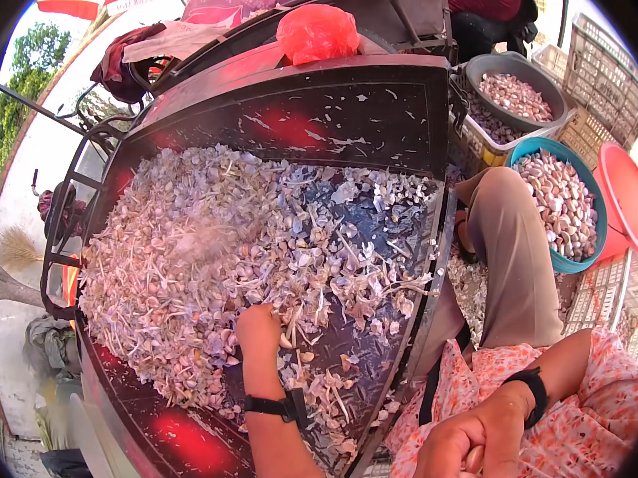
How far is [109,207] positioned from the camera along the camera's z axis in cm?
59.0

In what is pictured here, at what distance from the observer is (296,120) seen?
1.127 ft

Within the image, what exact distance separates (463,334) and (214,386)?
555 millimetres

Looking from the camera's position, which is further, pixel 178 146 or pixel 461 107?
pixel 178 146

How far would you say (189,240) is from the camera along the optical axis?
44.5 cm

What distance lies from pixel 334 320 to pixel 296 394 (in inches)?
5.63

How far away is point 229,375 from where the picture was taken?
45.2cm

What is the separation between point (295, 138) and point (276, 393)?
0.406 metres

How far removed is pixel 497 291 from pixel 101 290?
89.9cm

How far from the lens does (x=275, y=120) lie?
1.168 ft

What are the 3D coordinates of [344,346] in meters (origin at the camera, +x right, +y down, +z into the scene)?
(0.044, 0.178, 0.380)

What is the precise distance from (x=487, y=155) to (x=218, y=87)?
2.236 feet

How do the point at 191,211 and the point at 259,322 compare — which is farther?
the point at 191,211

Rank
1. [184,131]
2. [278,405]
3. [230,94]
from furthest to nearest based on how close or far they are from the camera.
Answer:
1. [184,131]
2. [230,94]
3. [278,405]

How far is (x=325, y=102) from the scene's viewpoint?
0.288 metres

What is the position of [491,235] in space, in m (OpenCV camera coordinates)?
(0.287, -0.010, 0.335)

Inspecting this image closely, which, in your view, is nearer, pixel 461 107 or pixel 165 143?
pixel 461 107

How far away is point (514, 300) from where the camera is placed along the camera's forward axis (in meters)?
0.290

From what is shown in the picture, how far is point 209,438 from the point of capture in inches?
12.71

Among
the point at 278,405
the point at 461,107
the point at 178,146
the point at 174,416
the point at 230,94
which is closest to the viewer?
the point at 461,107

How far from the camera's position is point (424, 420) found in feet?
0.897

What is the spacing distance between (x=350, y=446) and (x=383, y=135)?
502mm

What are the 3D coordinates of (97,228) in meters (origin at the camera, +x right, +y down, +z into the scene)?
(-0.719, -0.047, 0.552)
